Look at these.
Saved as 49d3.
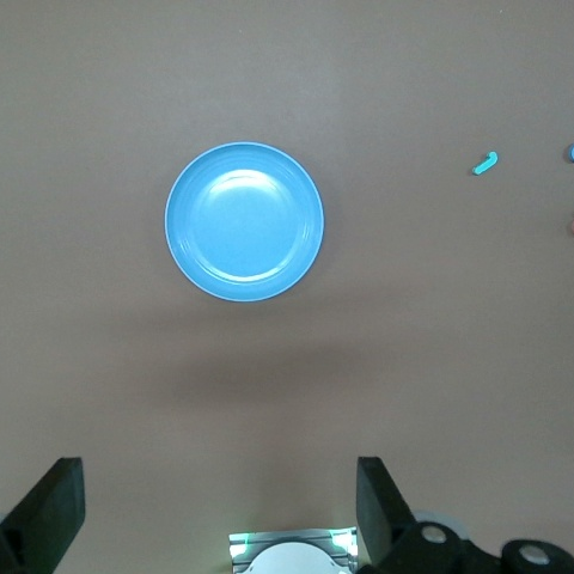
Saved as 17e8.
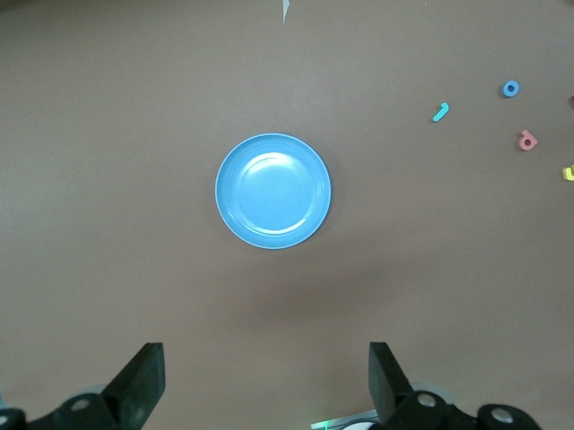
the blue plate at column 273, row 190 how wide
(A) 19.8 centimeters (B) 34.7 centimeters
A
